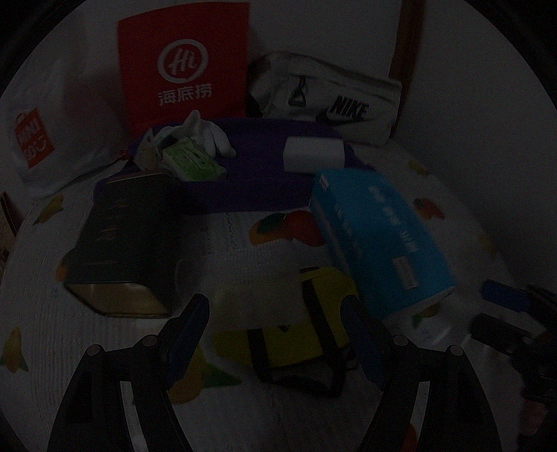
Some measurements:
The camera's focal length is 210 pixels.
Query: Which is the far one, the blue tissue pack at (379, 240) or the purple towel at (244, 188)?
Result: purple towel
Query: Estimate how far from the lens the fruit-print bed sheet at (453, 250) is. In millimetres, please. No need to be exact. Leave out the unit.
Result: 234
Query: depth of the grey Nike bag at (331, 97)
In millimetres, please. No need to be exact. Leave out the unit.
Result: 328
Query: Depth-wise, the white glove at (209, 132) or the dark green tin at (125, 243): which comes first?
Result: dark green tin
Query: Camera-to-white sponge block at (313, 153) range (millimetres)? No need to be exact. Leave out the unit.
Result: 256
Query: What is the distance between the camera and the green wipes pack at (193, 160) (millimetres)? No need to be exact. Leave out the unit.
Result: 222
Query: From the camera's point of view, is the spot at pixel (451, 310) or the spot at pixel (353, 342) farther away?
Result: spot at pixel (451, 310)
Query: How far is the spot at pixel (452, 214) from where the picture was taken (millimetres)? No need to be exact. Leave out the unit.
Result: 297
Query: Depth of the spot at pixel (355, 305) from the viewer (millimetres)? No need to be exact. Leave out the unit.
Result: 96
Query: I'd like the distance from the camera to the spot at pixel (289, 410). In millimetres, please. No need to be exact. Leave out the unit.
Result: 116
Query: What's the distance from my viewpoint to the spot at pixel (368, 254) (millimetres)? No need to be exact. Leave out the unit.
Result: 144
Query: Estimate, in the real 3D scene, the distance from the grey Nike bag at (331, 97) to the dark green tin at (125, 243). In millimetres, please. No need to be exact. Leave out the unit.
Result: 402
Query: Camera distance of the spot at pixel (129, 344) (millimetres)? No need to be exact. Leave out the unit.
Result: 130
